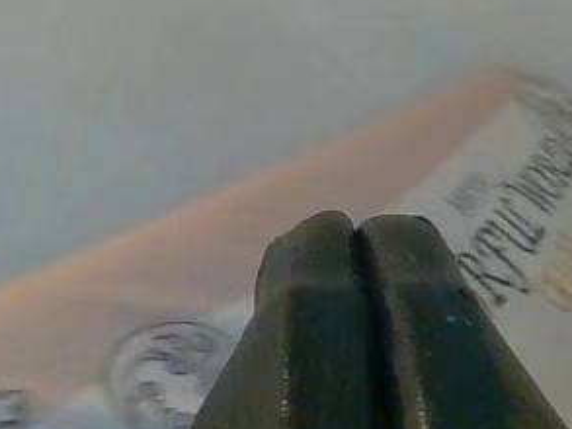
Q: Q: distance between the surface at 264,289 and the surface at 524,145, in centimeters?
A: ~100.8 cm
Q: Quick one: the surface at 79,357 nearer the lens than the surface at 512,303? Write 1 for yes and 0 for no.
A: 1
Q: What's the depth to the surface at 377,297, in centimeters?
A: ~7.9 cm
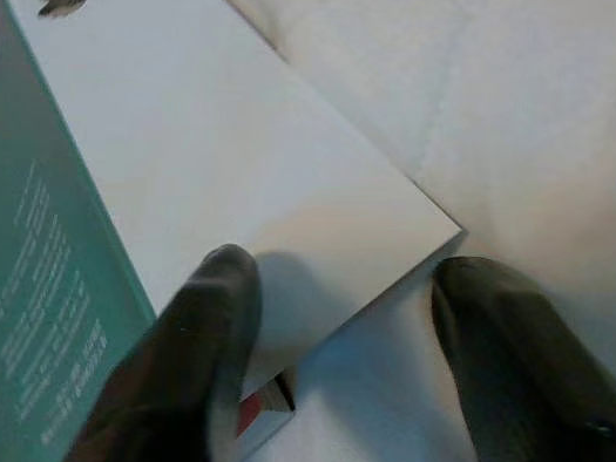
Q: Q: distance between the surface at 464,303 and the surface at 209,130, in centimeters?
A: ~8.2 cm
Q: Quick one: the surface at 4,15 nearer the lens than the surface at 309,277? Write 1 for yes and 0 for no.
A: 0
Q: What's the depth to the surface at 432,286, in centimeters?
A: ~9.9 cm
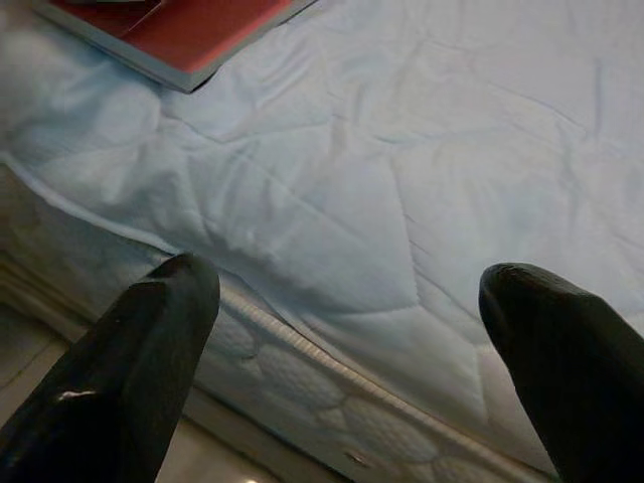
Q: Q: distance between the surface at 424,127 and the surface at 555,101, in centimeters?
A: ~10.1 cm
Q: What's the depth to the surface at 139,21, in centimeters?
A: ~26.2 cm
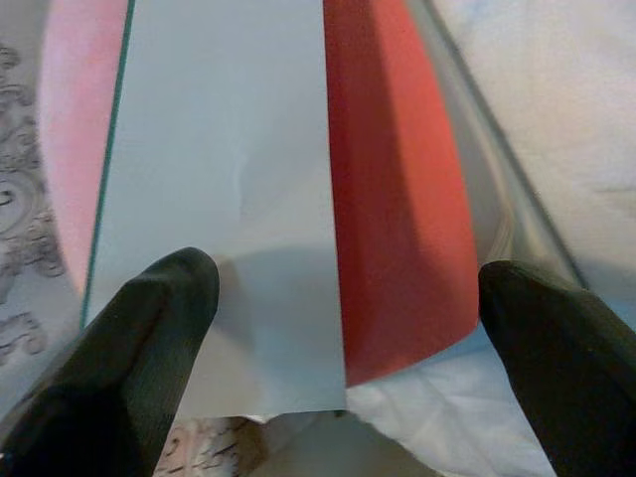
Q: Q: distance between the surface at 201,206 and the surface at 124,322, in centimeters?
A: ~4.6 cm
Q: What's the depth to the surface at 201,206, in centimeters?
A: ~10.6 cm
